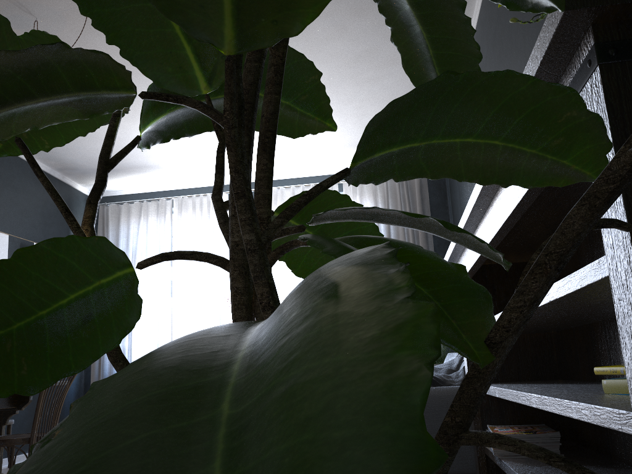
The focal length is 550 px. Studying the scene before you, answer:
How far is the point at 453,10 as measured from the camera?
1.74 ft

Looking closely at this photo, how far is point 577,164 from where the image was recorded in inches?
16.5

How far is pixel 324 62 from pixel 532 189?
3.34m

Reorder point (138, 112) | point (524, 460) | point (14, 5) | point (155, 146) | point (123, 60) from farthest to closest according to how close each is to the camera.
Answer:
point (155, 146) > point (138, 112) > point (123, 60) > point (14, 5) > point (524, 460)

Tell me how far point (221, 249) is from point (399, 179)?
583cm

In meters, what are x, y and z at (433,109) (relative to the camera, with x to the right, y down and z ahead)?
(0.08, -0.10, 0.39)

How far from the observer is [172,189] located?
6.64 m

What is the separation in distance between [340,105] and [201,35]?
15.5 feet

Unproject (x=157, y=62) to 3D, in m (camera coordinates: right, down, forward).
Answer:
(-0.15, -0.17, 0.51)

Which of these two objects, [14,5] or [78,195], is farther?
[78,195]

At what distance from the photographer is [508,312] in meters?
0.29

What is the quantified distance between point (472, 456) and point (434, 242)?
3.85 m

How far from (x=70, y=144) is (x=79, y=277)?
558 cm

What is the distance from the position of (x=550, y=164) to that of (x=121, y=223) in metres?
6.57

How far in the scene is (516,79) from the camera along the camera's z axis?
0.38m

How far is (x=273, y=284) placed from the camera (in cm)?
35

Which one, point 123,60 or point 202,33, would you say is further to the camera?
point 123,60

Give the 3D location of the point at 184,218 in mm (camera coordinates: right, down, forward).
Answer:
(-1513, -311, 6314)

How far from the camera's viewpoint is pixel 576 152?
1.36 feet

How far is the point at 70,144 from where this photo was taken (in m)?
5.38

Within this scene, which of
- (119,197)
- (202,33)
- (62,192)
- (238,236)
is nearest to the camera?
(202,33)

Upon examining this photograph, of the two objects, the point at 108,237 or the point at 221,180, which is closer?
the point at 221,180

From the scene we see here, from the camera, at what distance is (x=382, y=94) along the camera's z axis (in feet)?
15.5
